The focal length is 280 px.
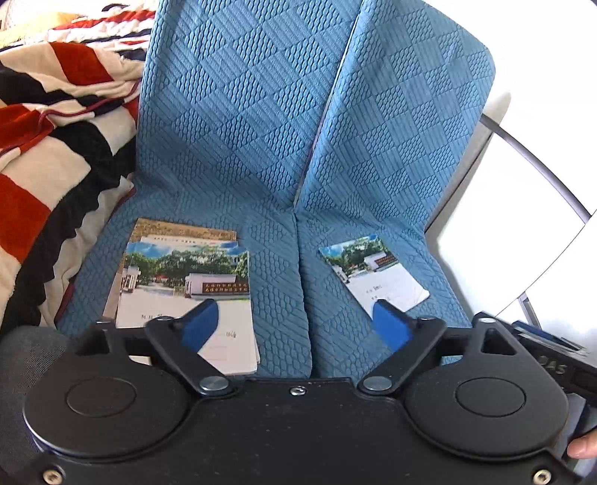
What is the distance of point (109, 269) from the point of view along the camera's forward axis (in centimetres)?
35.6

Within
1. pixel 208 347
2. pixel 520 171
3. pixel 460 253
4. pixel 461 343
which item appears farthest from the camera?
pixel 460 253

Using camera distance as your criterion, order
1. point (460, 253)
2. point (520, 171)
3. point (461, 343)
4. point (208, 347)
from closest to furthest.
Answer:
1. point (461, 343)
2. point (208, 347)
3. point (520, 171)
4. point (460, 253)

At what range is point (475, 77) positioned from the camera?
1.441 feet

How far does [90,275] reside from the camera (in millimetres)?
334

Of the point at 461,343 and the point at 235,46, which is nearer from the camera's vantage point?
the point at 461,343

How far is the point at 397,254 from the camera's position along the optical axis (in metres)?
0.602

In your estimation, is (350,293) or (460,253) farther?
(460,253)

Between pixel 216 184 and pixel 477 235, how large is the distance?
63.9cm

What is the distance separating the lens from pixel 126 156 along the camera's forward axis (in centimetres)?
46.2

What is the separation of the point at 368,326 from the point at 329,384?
1.341ft

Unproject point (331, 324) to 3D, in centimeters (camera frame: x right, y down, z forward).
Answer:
(5.2, 13.9, 42.2)

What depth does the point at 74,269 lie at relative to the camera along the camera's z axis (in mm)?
320

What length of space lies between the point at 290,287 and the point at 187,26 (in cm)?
49.7

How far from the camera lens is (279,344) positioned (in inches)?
14.69

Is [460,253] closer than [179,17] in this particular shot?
No

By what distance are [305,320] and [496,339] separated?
358mm

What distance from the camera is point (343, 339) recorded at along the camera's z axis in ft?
1.338

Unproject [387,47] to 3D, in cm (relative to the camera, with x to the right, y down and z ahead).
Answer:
(15.9, -33.8, 39.6)

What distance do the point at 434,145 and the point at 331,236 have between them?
0.306 m

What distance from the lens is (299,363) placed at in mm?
360

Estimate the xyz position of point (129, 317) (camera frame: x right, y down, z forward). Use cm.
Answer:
(-20.5, 9.8, 28.1)

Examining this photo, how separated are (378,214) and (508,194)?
0.337m
